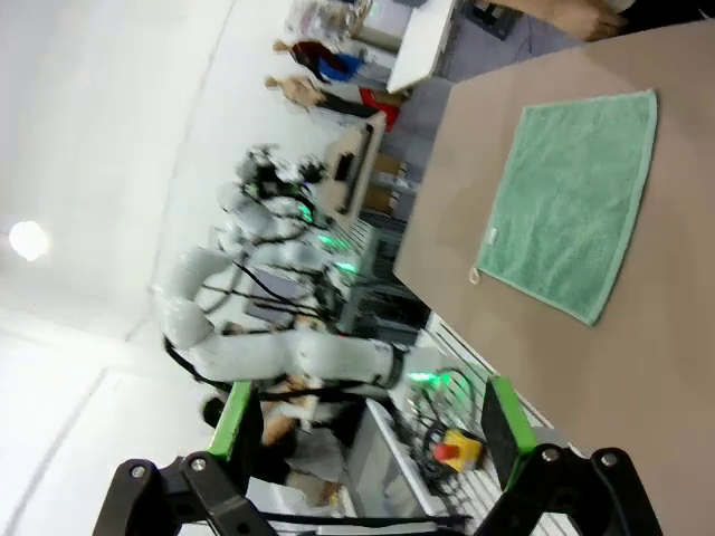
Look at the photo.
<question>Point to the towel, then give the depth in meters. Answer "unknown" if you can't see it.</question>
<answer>column 575, row 201, 0.54 m</answer>
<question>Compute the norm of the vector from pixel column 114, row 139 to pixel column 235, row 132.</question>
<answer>1.65 m.</answer>
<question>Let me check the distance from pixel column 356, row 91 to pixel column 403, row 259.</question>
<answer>4.23 m.</answer>
